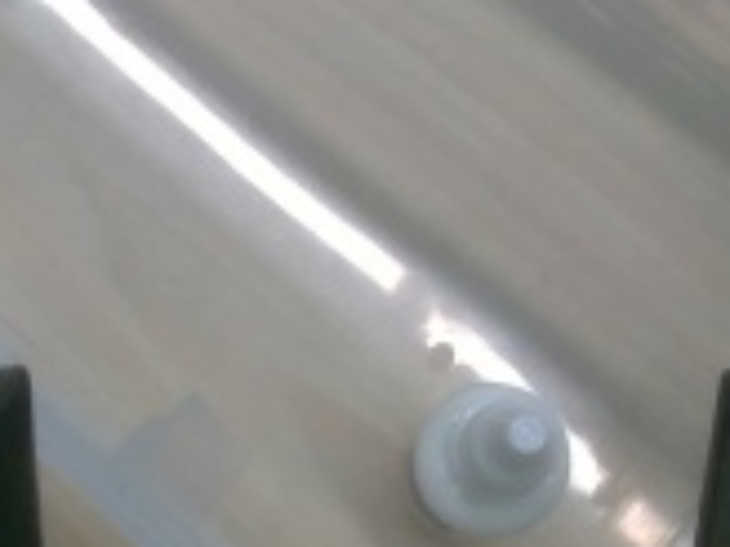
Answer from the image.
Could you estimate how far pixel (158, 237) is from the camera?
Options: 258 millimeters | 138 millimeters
258 millimeters
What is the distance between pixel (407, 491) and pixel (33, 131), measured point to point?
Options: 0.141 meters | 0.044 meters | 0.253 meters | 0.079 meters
0.141 meters
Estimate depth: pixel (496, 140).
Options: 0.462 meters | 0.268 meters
0.268 meters
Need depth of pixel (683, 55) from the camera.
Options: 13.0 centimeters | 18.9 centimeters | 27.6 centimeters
27.6 centimeters
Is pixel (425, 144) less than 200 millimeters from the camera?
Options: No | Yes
No
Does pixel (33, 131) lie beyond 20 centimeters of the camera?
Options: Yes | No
Yes
